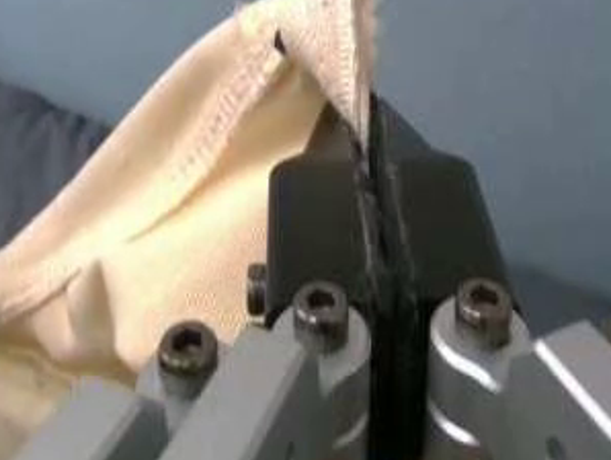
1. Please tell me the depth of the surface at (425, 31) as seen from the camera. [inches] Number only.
23.4
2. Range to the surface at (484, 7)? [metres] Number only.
0.554
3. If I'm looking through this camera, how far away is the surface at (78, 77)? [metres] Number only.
0.888
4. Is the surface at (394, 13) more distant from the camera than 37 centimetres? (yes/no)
Yes
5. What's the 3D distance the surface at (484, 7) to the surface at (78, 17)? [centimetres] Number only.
51.3
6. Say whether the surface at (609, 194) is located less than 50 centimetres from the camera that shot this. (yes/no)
No
